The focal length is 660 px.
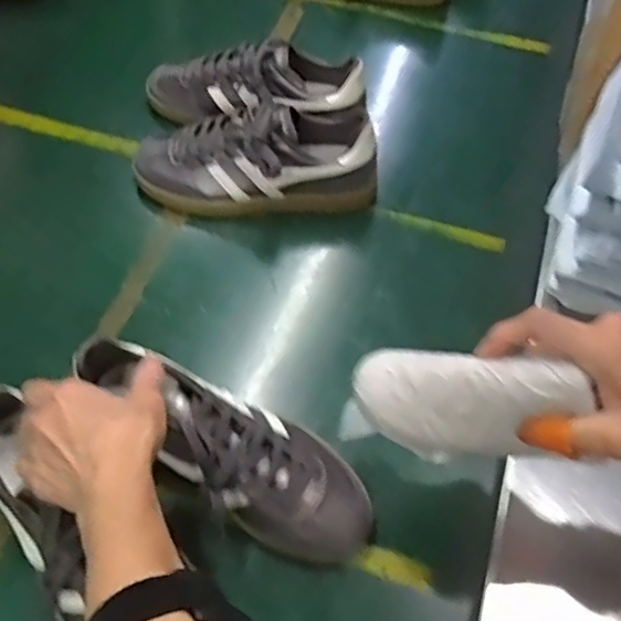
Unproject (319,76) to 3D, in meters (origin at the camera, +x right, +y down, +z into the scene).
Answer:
(0.011, -0.269, 0.756)

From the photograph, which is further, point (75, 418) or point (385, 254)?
point (385, 254)

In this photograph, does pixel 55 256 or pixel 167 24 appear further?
pixel 167 24

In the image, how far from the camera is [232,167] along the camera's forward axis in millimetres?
668

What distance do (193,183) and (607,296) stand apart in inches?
16.27

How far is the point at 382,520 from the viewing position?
53.8 cm

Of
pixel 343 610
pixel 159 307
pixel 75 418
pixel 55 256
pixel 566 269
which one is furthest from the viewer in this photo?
pixel 55 256

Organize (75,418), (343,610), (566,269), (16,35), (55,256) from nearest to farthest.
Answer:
1. (75,418)
2. (343,610)
3. (566,269)
4. (55,256)
5. (16,35)

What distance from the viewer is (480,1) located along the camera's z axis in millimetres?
962

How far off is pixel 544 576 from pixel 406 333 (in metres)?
0.238

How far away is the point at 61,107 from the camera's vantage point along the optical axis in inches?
37.90

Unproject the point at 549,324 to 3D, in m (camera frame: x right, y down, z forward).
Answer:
(0.134, 0.008, 0.369)

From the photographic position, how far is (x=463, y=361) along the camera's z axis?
402 mm

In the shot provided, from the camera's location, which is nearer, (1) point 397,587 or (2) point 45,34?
(1) point 397,587

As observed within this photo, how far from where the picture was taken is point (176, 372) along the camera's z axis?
0.525 meters

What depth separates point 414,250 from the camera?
669 mm

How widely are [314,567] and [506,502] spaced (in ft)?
0.531

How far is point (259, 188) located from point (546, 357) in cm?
39.1

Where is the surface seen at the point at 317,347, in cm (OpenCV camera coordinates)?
(0.7, 3.5, 61.9)

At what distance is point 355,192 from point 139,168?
9.01 inches

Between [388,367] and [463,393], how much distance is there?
0.051 meters

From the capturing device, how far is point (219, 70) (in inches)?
28.56

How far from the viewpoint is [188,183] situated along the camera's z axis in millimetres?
686
